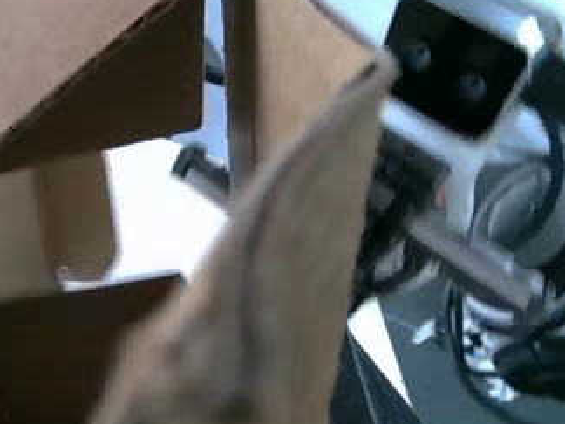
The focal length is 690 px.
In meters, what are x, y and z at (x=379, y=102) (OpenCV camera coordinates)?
(0.012, -0.014, 0.091)

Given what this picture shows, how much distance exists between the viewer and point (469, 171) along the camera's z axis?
22.7 cm

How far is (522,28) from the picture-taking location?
0.197 metres

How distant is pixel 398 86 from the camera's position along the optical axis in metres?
0.223

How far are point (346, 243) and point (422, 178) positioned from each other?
131mm

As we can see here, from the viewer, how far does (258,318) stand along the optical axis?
7.7 centimetres

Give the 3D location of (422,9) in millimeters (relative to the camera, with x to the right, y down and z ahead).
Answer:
(39, -58, 205)

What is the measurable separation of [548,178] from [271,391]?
27.1 centimetres

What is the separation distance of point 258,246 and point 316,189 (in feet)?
0.036

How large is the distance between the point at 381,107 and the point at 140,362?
47mm

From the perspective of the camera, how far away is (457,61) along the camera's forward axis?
0.207 meters

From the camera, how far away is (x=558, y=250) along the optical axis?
35.7 centimetres

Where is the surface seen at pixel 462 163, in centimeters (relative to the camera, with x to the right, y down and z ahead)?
(5.5, -1.5, 22.4)

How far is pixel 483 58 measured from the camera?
0.203m

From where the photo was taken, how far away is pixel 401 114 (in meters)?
0.223

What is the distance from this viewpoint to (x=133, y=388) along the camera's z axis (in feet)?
0.203
